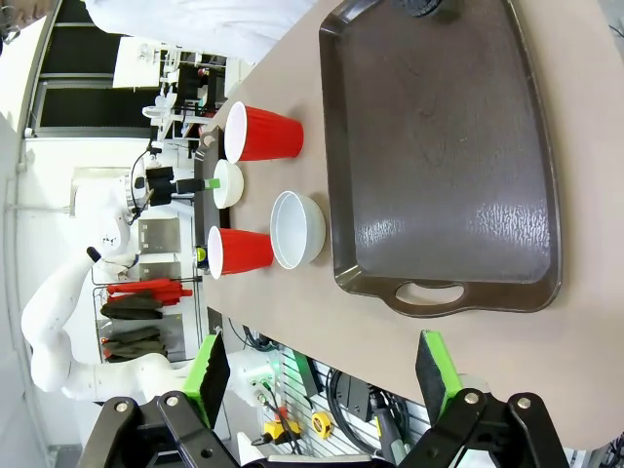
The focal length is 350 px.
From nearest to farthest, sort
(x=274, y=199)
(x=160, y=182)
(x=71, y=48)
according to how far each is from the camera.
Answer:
(x=274, y=199) < (x=160, y=182) < (x=71, y=48)

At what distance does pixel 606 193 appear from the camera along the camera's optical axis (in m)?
0.191

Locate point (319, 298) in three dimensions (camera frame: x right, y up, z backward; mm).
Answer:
(10, -86, -530)

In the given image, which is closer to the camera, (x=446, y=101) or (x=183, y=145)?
(x=446, y=101)

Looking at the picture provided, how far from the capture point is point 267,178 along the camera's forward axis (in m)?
0.676

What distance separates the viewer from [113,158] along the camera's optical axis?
365.6cm

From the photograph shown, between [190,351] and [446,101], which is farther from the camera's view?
[190,351]

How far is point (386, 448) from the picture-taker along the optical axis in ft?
1.792

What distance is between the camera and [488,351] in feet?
0.935

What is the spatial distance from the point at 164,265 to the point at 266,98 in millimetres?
3755

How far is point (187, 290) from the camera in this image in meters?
4.090

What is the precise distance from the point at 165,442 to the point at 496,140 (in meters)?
0.311

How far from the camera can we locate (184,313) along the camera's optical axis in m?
4.041

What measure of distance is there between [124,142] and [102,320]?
210.1 centimetres

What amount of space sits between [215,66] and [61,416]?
4.154 m

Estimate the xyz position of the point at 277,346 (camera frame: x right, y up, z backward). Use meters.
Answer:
(-0.102, -0.303, -0.991)

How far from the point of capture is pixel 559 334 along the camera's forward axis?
0.744ft

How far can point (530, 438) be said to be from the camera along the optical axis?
7.5 cm

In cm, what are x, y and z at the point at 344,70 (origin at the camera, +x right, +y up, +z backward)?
(4.4, 23.4, -44.6)

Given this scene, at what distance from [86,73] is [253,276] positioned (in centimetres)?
432.5

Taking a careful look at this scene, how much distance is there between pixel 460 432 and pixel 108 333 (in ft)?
14.109

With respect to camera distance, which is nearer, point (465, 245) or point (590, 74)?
point (590, 74)

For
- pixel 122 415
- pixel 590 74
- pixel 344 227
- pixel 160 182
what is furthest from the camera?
pixel 160 182
